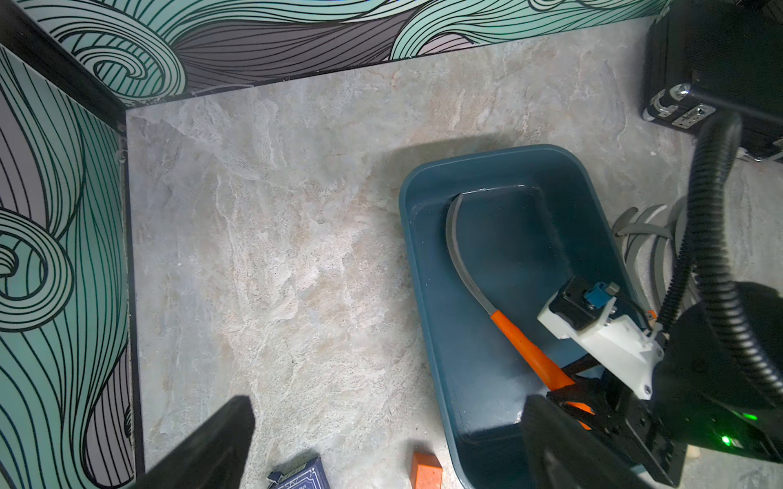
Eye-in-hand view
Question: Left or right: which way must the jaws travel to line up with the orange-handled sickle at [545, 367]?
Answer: right

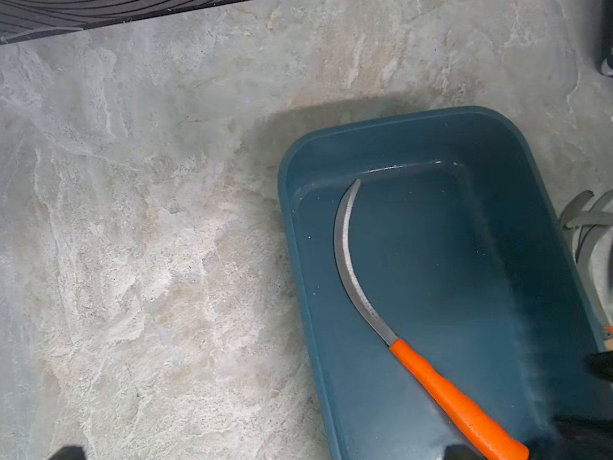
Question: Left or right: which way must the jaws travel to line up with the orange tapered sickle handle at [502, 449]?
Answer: right

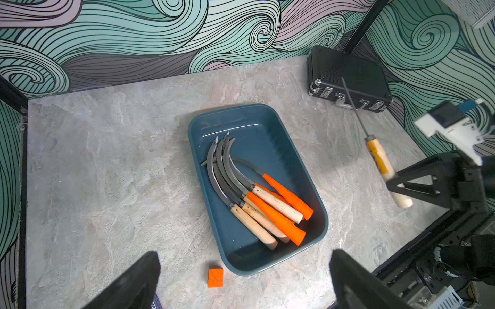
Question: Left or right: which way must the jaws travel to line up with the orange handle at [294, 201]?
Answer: right

